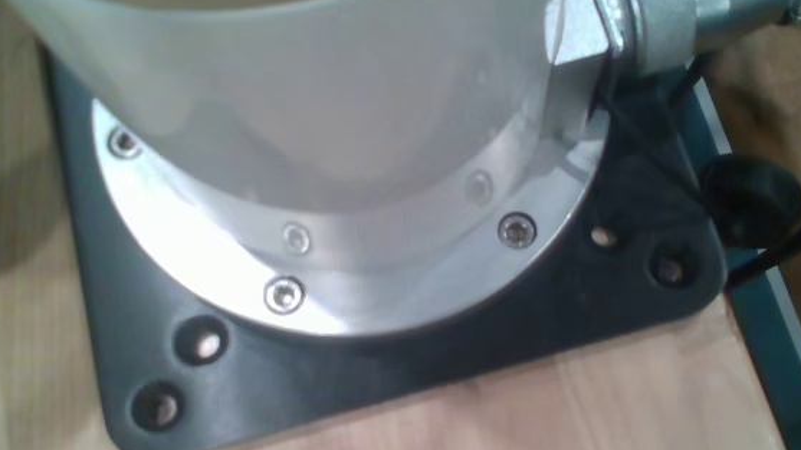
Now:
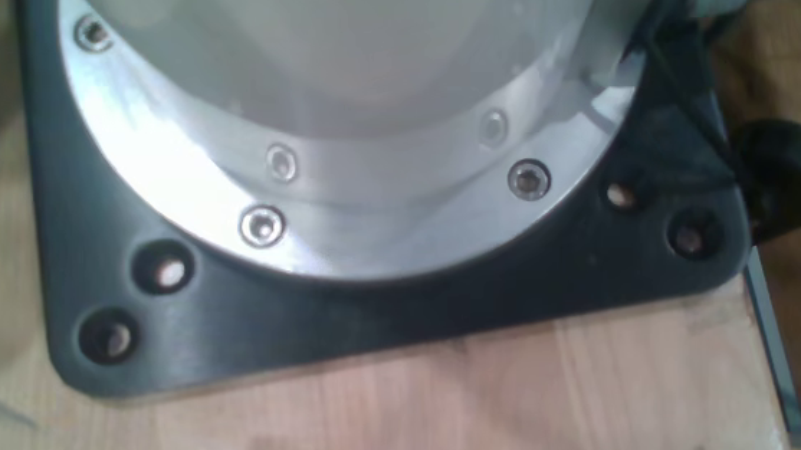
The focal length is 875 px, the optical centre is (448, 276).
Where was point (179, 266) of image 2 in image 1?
[214, 338]
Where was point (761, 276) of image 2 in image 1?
[787, 300]
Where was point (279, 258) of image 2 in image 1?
[301, 321]
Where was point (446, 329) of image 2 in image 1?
[457, 372]
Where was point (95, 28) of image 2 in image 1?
[125, 138]
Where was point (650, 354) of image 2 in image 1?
[646, 377]
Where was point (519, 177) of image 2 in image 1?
[508, 229]
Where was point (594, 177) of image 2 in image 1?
[577, 222]
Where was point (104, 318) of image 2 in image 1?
[152, 391]
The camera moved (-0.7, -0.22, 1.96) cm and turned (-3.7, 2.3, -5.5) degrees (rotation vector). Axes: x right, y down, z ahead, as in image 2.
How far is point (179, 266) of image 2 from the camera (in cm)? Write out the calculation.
Same point in image 1: (214, 338)
Lens distortion: small
With the camera's turn undone = (214, 338) rotated by (3.7, -2.3, 5.5) degrees = (174, 257)
Shift in y = 257 - 266 = -9 px, too small to triangulate
Depth by eye: about 18.5 cm
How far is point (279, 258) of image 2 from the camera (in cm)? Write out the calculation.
Same point in image 1: (301, 321)
Lens distortion: small
With the camera's turn undone = (301, 321) rotated by (3.7, -2.3, 5.5) degrees = (264, 249)
Shift in x = 264 - 279 = -15 px
Pixels from centre = 264 - 448 = -184 px
Depth = (focal length * move right - pixels from centre * move ahead) / shift = (875 * (-0.7) - (-184) * 1.96) / (-15) = (-612.5 - (-360.64)) / (-15) = -251.86 / (-15) = 16.8 cm
